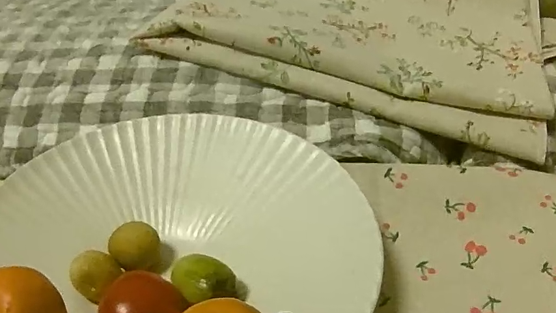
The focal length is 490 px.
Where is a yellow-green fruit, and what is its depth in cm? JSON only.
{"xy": [135, 245], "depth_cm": 24.5}
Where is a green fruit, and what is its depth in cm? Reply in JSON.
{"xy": [200, 277], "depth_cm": 21.8}
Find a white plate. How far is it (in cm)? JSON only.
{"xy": [239, 192], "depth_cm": 27.1}
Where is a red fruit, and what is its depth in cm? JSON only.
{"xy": [139, 295], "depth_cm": 20.6}
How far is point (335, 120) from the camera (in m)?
0.293
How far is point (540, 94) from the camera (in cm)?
26.2
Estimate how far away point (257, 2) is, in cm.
38.4
